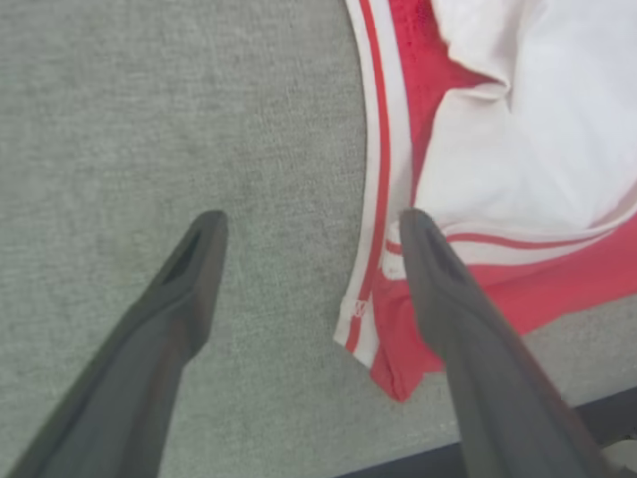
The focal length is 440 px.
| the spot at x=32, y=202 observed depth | 13.6 cm. |
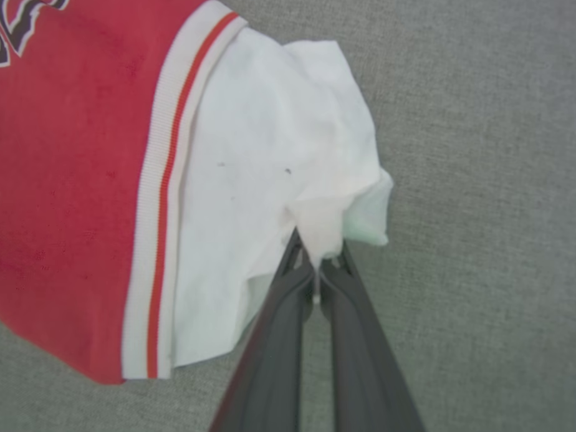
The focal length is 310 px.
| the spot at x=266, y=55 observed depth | 12.1 cm. |
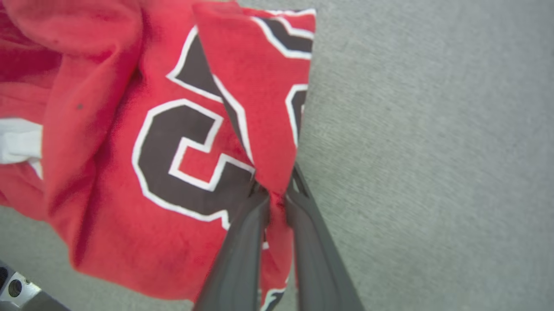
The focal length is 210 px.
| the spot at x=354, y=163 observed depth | 13.4 cm. |
